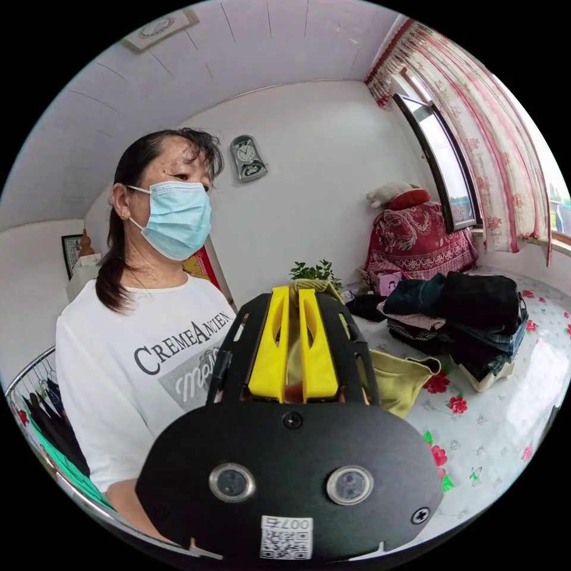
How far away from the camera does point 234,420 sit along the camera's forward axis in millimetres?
44

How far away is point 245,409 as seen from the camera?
1.88 inches

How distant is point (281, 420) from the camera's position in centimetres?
4.5

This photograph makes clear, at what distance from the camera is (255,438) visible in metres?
0.04

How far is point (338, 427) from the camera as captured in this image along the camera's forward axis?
0.04 m

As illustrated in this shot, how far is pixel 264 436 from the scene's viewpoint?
0.132ft

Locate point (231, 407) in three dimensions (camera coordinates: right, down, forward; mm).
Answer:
(-19, 40, 48)

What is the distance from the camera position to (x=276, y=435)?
0.133ft

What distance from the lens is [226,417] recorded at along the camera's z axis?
0.04m

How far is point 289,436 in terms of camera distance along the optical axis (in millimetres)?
40
